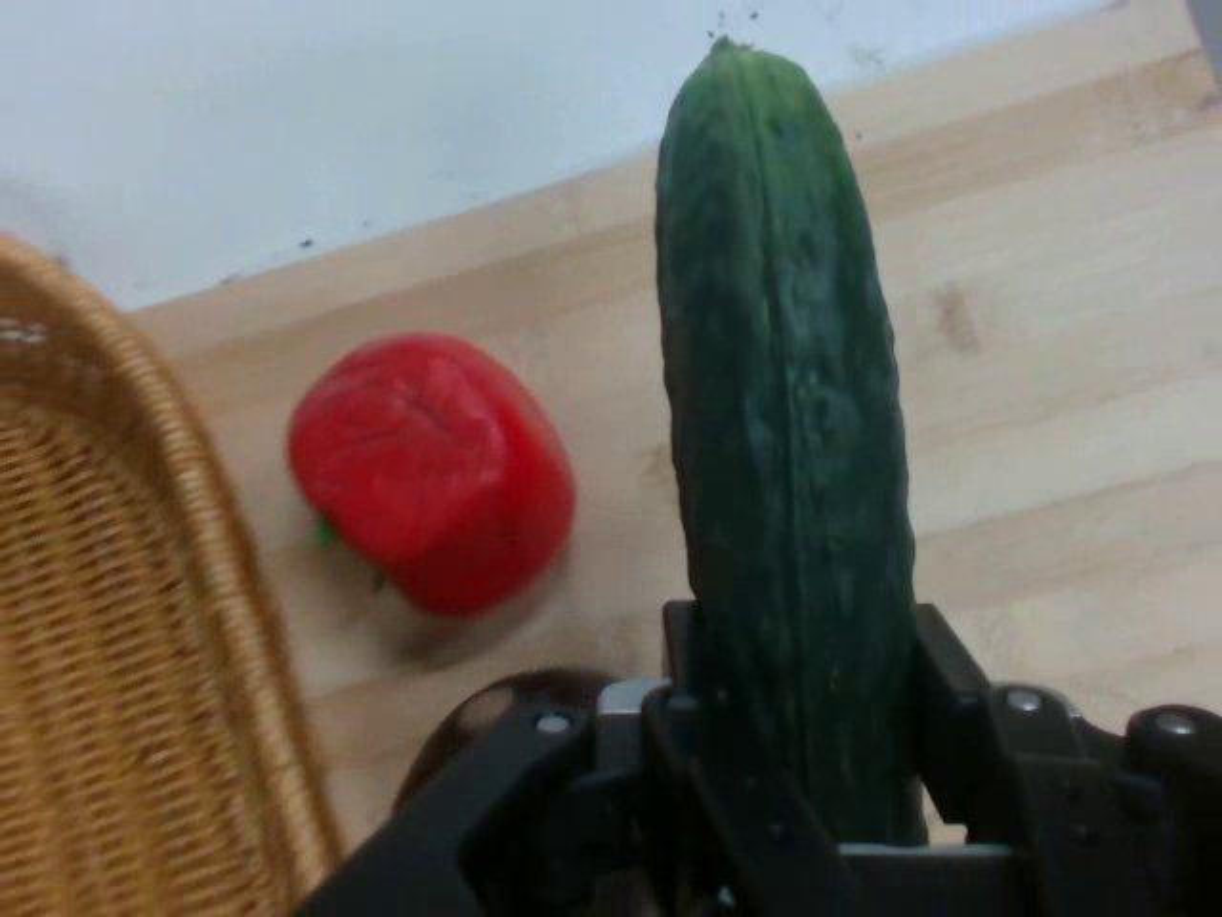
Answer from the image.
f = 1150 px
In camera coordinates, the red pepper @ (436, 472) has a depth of 30.2 centimetres.
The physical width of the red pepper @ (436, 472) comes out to 8.1 centimetres.
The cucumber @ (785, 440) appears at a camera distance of 14.9 centimetres.
